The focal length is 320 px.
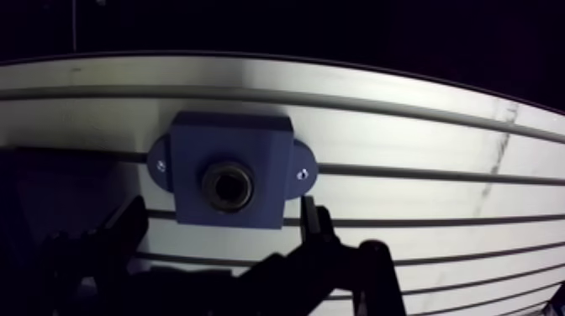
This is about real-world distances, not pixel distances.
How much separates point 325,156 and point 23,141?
245 millimetres

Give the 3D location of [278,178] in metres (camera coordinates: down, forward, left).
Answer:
(0.007, 0.205, 0.000)

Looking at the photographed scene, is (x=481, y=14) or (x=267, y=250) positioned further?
(x=267, y=250)

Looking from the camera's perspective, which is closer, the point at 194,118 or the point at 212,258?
the point at 194,118

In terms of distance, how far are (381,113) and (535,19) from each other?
0.165 metres

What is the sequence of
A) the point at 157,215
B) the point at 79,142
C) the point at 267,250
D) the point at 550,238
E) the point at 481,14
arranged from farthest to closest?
the point at 550,238, the point at 267,250, the point at 157,215, the point at 79,142, the point at 481,14

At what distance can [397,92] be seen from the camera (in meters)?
0.207

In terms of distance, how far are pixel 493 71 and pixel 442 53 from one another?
5.2 centimetres

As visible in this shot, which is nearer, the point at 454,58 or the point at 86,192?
the point at 454,58

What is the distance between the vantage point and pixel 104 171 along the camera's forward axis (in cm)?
19.8

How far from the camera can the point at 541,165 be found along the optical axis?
247 millimetres

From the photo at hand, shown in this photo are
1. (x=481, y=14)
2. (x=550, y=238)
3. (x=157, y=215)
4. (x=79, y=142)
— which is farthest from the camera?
(x=550, y=238)

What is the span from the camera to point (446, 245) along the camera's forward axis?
11.20 inches

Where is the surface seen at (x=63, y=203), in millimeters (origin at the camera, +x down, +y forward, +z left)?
(31, 226, 182)

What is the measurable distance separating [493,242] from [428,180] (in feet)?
0.475

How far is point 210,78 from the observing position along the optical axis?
0.195 m

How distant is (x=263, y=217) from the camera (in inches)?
8.58

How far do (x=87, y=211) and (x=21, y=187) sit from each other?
73 millimetres

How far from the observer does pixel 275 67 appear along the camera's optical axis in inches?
7.66

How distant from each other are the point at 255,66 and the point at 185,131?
58 millimetres

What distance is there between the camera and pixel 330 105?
0.214m

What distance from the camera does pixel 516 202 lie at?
0.874ft

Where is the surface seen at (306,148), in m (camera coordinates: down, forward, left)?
(-0.012, 0.216, -0.018)
